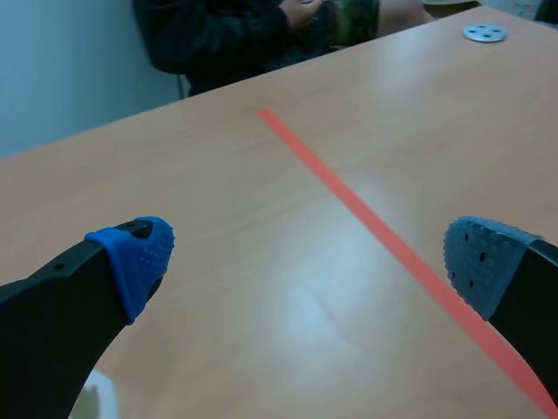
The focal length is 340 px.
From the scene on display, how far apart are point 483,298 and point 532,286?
0.051 feet

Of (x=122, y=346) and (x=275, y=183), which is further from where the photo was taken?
(x=275, y=183)

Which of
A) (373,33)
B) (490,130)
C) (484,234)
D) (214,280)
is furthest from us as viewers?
(373,33)

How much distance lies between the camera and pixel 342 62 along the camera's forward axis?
1.777ft

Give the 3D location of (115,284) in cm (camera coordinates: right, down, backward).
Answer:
(-4.3, 1.7, -8.8)

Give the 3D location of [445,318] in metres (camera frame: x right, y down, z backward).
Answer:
(0.133, 0.083, -0.278)

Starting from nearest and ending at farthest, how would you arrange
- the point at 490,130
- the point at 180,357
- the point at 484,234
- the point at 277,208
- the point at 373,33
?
the point at 484,234, the point at 180,357, the point at 277,208, the point at 490,130, the point at 373,33

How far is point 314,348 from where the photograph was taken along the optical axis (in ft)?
0.886

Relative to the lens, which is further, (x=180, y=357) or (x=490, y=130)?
(x=490, y=130)

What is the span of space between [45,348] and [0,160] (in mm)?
508

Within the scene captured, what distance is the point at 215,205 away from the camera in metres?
0.370

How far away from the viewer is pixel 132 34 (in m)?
0.818

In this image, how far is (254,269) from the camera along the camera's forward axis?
31.8 cm

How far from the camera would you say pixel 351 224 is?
343 mm

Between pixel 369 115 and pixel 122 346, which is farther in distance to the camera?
pixel 369 115

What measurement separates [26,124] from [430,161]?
843mm

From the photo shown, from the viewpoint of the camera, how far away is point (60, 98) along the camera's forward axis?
2.562 feet

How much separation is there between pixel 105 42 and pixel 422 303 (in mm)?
869

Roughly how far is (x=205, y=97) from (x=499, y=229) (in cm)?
48.6

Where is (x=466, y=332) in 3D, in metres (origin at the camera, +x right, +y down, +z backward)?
(0.146, 0.092, -0.270)

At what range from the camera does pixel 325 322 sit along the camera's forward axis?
28.3cm

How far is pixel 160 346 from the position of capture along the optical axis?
27.7cm

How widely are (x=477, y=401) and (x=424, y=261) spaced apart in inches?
4.57
